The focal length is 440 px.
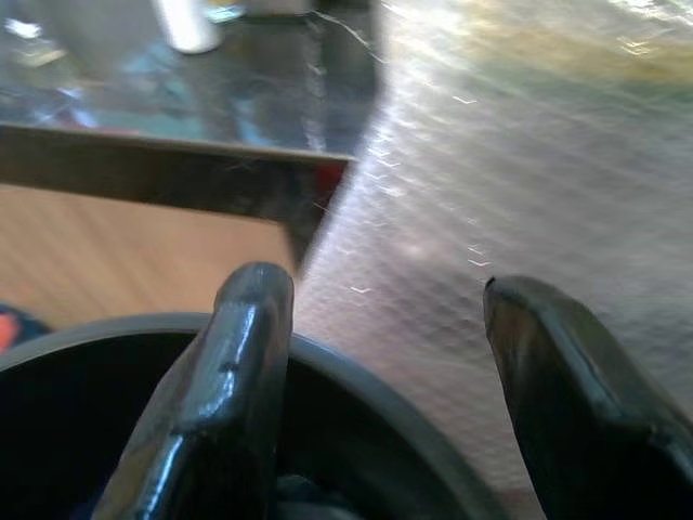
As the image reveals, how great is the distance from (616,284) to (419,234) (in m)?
0.066

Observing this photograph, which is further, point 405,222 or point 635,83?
point 405,222

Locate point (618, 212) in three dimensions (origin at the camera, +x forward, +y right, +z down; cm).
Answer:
(12.5, 7.6, -1.3)

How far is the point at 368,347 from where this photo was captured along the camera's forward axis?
0.641 ft

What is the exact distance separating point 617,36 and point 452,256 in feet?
0.240

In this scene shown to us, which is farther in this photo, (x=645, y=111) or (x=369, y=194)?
(x=369, y=194)

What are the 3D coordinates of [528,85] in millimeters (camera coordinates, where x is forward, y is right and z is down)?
(108, 44, -43)

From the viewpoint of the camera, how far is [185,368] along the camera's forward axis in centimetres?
6.4

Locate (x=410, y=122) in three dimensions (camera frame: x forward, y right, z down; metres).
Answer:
(0.145, 0.020, -0.045)

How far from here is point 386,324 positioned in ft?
0.603

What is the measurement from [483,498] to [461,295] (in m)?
0.063

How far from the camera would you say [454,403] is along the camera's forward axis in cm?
18.7

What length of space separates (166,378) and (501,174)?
0.323 ft

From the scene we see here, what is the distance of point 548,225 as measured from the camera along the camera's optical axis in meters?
0.128

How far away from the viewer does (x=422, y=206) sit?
15.0 cm

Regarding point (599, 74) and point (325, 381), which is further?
point (325, 381)

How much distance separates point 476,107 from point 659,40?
0.140 feet

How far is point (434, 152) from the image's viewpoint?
14.0 centimetres

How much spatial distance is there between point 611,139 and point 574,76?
20 millimetres

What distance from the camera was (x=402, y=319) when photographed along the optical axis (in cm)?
17.6

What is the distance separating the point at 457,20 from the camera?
0.117m
